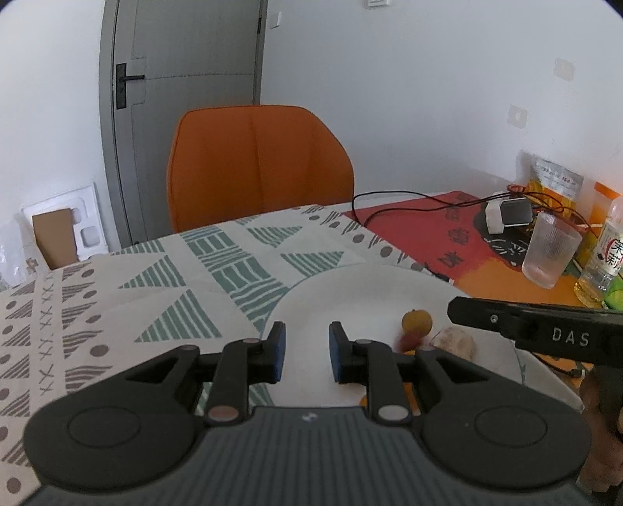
Input: is the white plate near x=350, y=283 further away than 17 cm from cam
Write 1 for yes and 0 for no.
Output: 1
Input: is the spot at x=362, y=269 further away than 10 cm from cam
Write 1 for yes and 0 for no.
Output: 1
Input: is the small orange fruit near x=416, y=322 further away than 42 cm from cam
Write 1 for yes and 0 for no.
Output: 0
Input: is the spot at x=468, y=238 further away than 20 cm from cam
Write 1 for yes and 0 for no.
Output: 1
Input: is the spot at x=197, y=135 further away than 30 cm from cam
Write 1 for yes and 0 for no.
Output: 1
Input: is the spot at x=92, y=139 further away than 40 cm from cam
Write 1 for yes and 0 for no.
Output: 1
